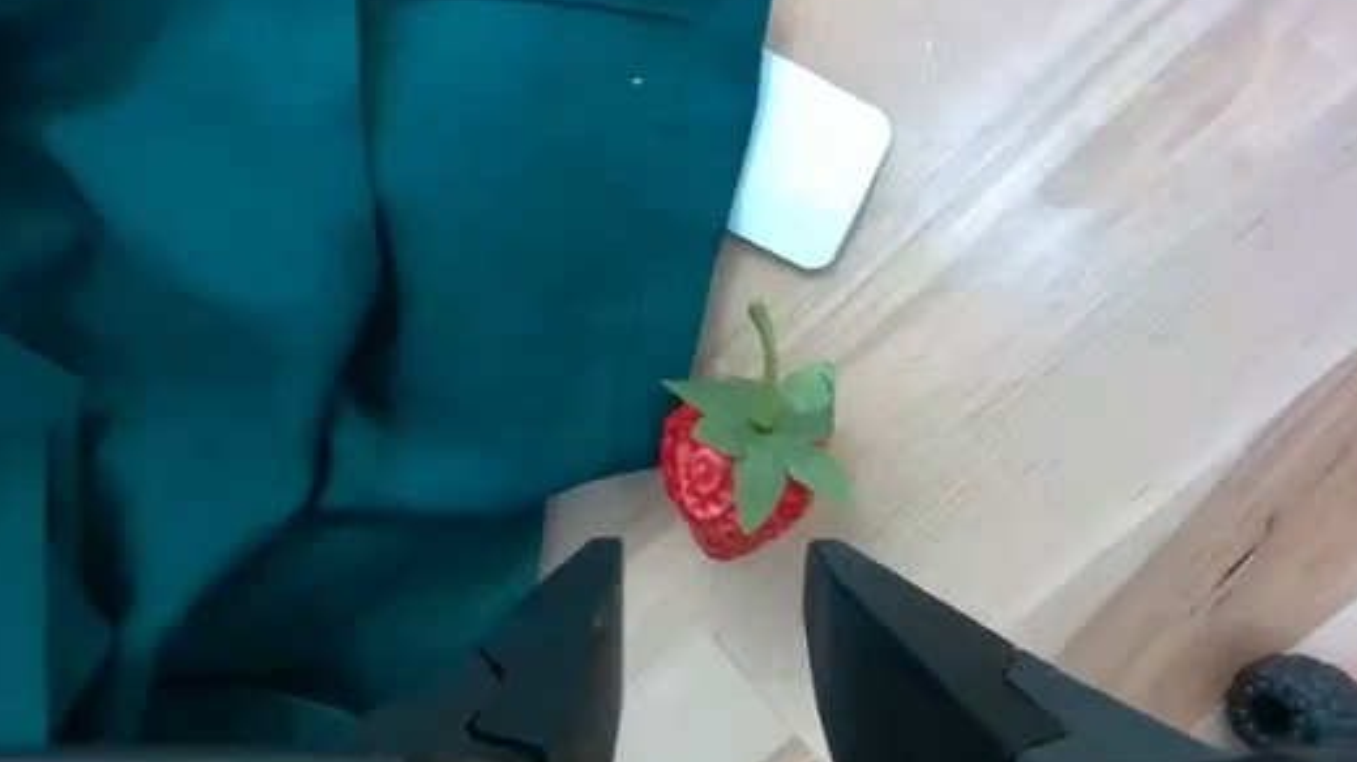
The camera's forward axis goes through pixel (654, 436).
> Give me the signed offset of the white tag from the camera along each of the axes x right, y down, z forward, in centimeters.
(3.4, -6.2, 17.3)
